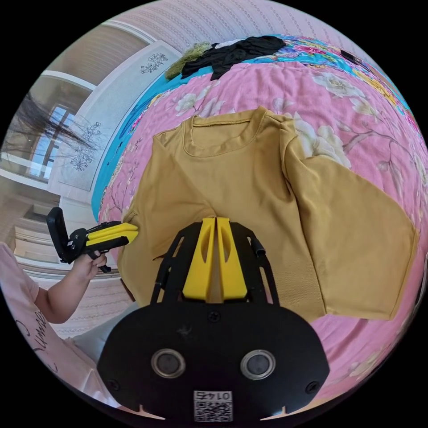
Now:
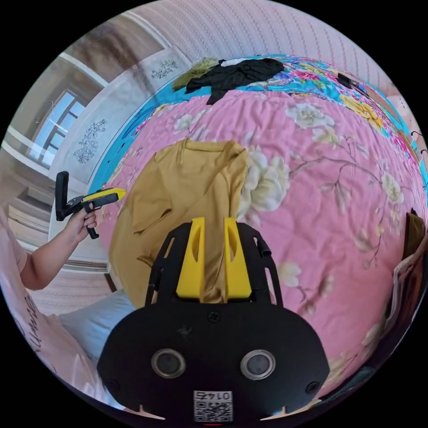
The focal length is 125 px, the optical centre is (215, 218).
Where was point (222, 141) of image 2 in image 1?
[245, 111]
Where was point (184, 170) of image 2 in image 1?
[198, 152]
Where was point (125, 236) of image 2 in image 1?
[132, 246]
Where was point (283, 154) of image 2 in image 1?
[330, 123]
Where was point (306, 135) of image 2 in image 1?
[345, 104]
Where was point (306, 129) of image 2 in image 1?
[343, 97]
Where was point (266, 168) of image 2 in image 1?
[317, 139]
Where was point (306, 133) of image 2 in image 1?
[345, 101]
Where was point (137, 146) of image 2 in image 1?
[135, 140]
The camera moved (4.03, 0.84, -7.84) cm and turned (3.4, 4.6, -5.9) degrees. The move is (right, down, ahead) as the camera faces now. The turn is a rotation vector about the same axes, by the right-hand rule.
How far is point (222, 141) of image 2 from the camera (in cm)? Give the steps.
Match in image 1: (245, 111)
Lens distortion: too large to triangulate
Depth ≈ 26.1 cm
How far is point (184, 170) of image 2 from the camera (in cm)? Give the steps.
Match in image 1: (198, 152)
Lens distortion: too large to triangulate
Depth ≈ 28.8 cm
